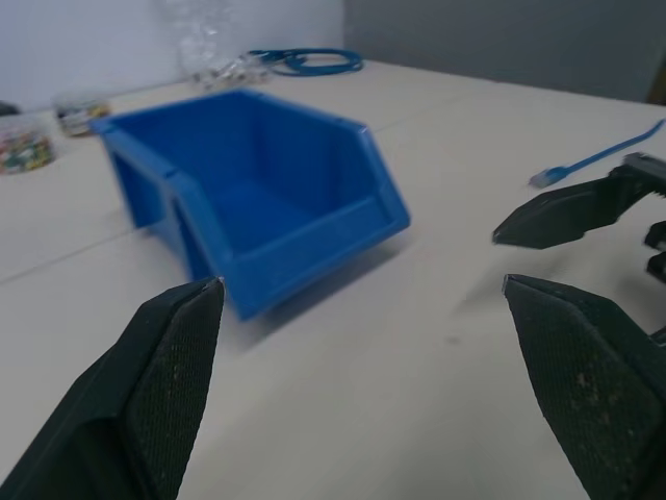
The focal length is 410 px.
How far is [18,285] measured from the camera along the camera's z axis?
0.245 m

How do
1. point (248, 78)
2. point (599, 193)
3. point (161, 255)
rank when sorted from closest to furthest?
point (599, 193) → point (161, 255) → point (248, 78)

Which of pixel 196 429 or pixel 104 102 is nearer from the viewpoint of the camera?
pixel 196 429

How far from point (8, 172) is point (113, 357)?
1.424 feet

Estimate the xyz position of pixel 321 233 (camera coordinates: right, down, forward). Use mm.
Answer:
(-6, -9, 210)

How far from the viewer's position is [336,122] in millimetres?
246

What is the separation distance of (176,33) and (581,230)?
657mm

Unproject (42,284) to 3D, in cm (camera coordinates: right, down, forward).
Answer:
(-17.7, 2.0, 24.6)

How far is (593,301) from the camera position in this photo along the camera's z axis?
77 millimetres

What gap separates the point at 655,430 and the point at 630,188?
0.595ft

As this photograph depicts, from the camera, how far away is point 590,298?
3.05 inches

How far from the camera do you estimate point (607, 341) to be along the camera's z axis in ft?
0.218

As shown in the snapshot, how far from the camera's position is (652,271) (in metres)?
0.208

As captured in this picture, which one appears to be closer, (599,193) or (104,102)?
(599,193)

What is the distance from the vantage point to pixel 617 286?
0.749ft

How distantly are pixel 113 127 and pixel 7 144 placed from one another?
0.219 meters

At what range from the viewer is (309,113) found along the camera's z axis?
0.859 feet

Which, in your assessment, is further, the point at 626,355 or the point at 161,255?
the point at 161,255

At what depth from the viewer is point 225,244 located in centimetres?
18.2

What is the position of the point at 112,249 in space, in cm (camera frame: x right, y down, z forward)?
(-14.8, -0.2, 27.4)

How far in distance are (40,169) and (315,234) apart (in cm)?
34.3

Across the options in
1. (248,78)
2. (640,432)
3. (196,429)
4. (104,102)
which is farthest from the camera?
(248,78)

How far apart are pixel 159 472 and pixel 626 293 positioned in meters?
0.250
